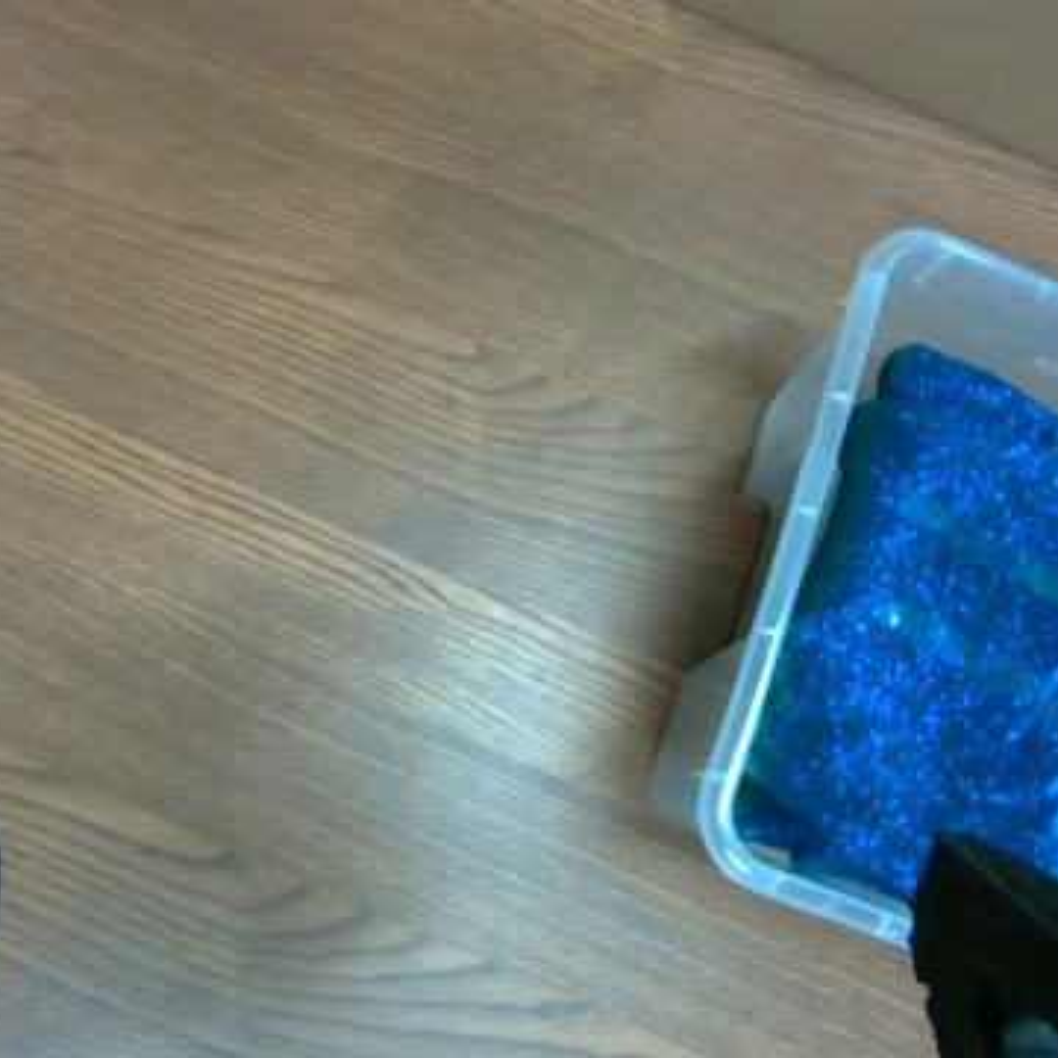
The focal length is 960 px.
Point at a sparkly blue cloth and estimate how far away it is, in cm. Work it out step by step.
Position in the image: (953, 674)
Edges: (895, 895), (1039, 407)
Size in pixels = sqrt((1039 - 895)^2 + (895 - 407)^2) = 509 px
Actual size ≈ 21.0 cm
Distance = focal length * actual size / size in pixels = 960 * 21.0 / 509 = 39.6 cm
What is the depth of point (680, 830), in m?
0.465
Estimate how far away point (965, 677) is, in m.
0.364
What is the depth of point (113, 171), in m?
0.514
